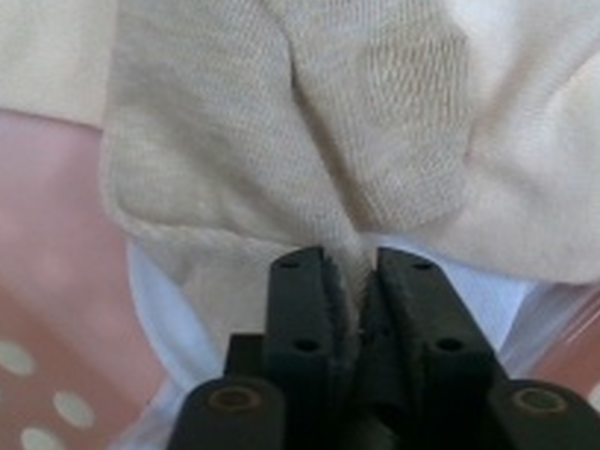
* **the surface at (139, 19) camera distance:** 11.6 cm.
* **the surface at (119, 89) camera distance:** 11.4 cm.
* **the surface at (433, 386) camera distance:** 7.6 cm.
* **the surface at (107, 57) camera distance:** 12.9 cm.
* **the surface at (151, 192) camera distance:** 10.2 cm.
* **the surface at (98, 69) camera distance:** 12.9 cm.
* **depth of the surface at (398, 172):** 11.5 cm.
